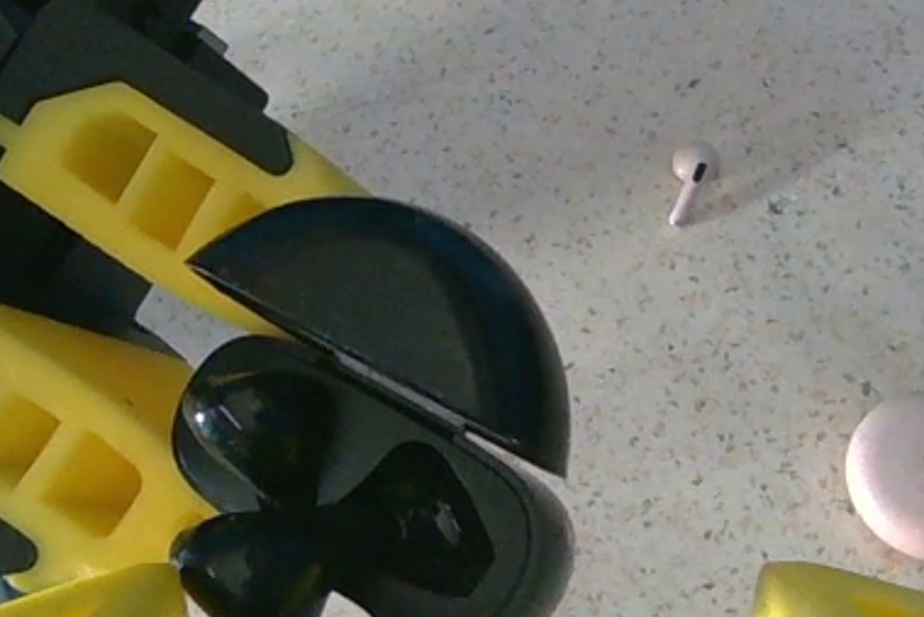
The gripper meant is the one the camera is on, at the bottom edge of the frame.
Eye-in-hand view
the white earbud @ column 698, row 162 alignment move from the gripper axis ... 85 millimetres to the right, 49 millimetres down
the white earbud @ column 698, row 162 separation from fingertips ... 274 millimetres
